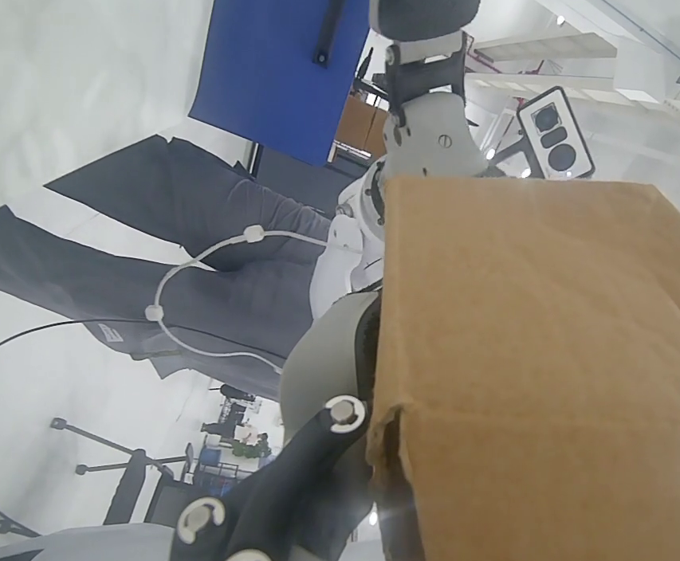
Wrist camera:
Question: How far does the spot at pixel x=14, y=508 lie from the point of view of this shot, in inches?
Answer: Looks like 63.6 inches.

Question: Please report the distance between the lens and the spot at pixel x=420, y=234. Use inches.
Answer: 3.9 inches.

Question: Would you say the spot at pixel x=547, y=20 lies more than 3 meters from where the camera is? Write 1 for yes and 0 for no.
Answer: 1

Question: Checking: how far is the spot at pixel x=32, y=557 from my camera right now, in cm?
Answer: The depth is 35.9 centimeters.

